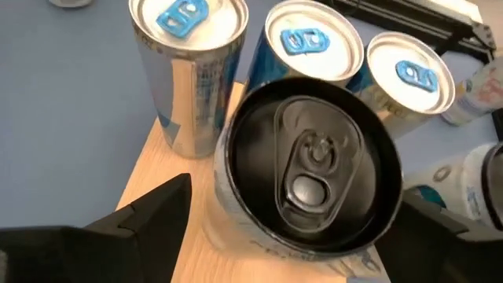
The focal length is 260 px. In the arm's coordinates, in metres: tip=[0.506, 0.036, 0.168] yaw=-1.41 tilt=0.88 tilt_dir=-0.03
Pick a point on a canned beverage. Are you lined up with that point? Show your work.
Canned beverage: pixel (314, 157)
Spot straight below the gripper: (280, 187)
Gap right in the image ≈ 0.000 m
Gap up in the image ≈ -0.002 m
Image right, in the arm's axes = (cos(yaw), sin(yaw)) = (cos(-1.41), sin(-1.41)) = (0.160, -0.987)
Image up, in the arm's axes = (-sin(yaw), cos(yaw)) = (0.987, 0.160)
Move = gap right · image right + gap up · image up = 0.000 · (0.160, -0.987) + (-0.002) · (0.987, 0.160) = (-0.002, 0.000) m
Target = tip + move = (0.506, 0.036) + (-0.002, 0.000) = (0.504, 0.036) m
Distance to move = √((-0.002)² + 0.000²) = 0.002 m
Lined up (within 0.02 m)? 0.002 < 0.02, so yes
